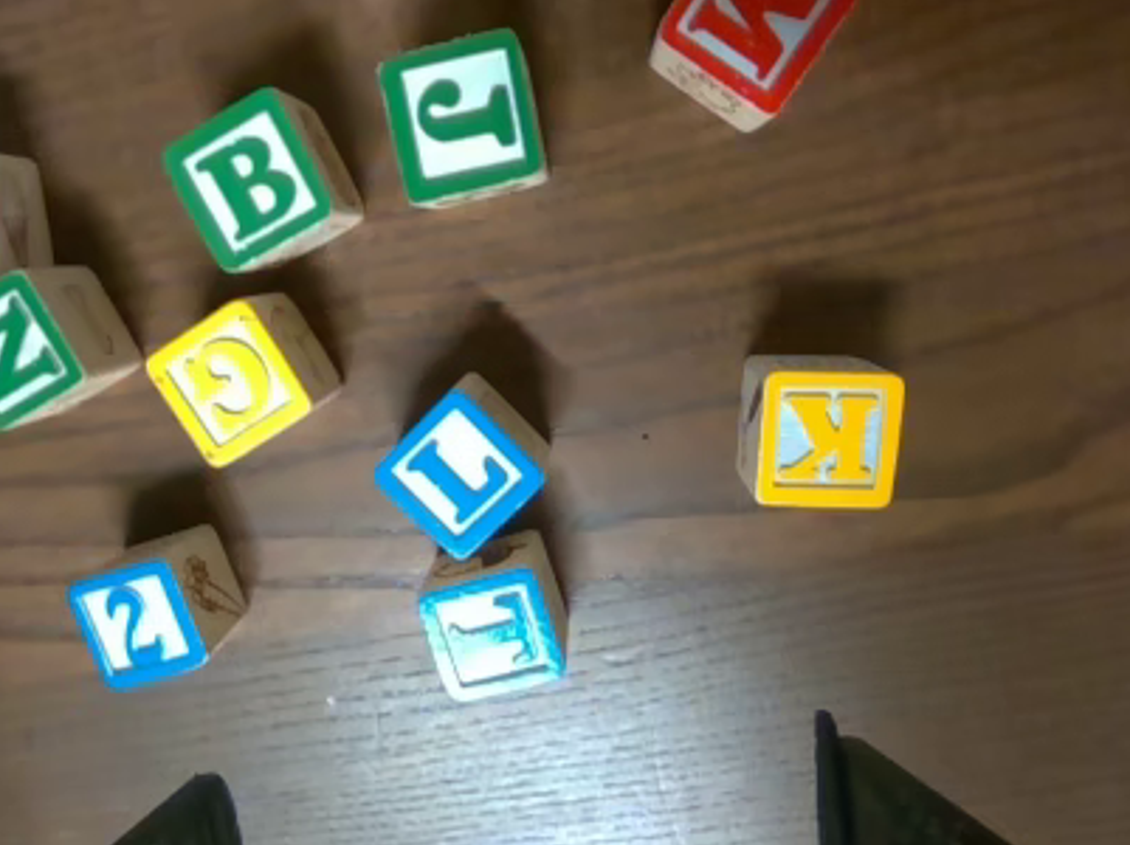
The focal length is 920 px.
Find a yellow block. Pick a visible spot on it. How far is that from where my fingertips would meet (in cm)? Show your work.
Where the fingertips would meet: at (498, 833), depth ≈ 9.5 cm
Yellow block: at (243, 373), depth ≈ 21.0 cm
Ahead = object depth - fingertip depth = 21.0 - 9.5 = 11.5 cm
Right of the fingertips ≈ -5.9 cm
Down from the fingertips ≈ -6.3 cm
Straight-line distance = √(ahead² + right² + down²) = √(11.5² + (-5.9)² + (-6.3)²) = 14.4 cm
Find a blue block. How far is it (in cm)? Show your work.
Position in the image: (145, 637)
Edges: (114, 570), (162, 681)
Apparent size = √((162 - 114)² + (681 - 570)²) = 121 px
True size ≈ 3.1 cm
Depth = focal length × true size / apparent size = 920 × 3.1 / 121 = 23.6 cm
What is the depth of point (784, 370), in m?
0.200
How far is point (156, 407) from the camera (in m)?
0.246
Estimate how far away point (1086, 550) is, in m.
0.234
